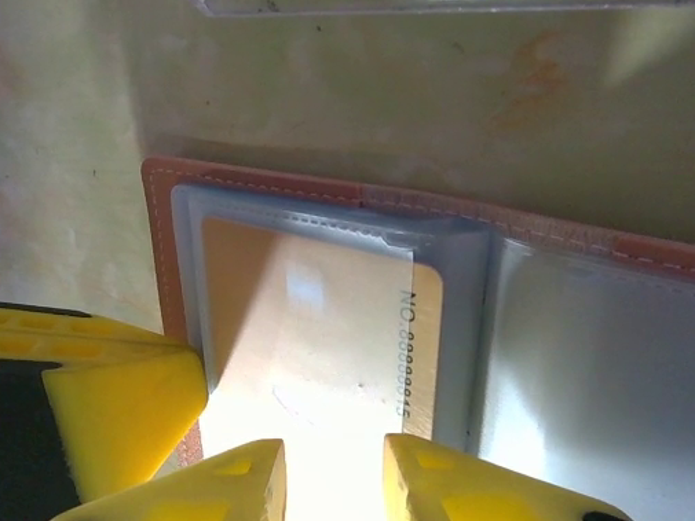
- Please estimate the fingertips' distance from the tan credit card near (x=321, y=314).
- 2.6 centimetres
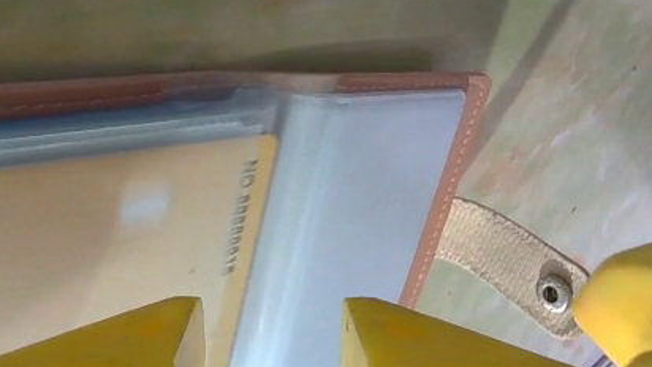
- Please estimate the fingertips' distance from the snap near (x=554, y=291).
- 10.7 centimetres
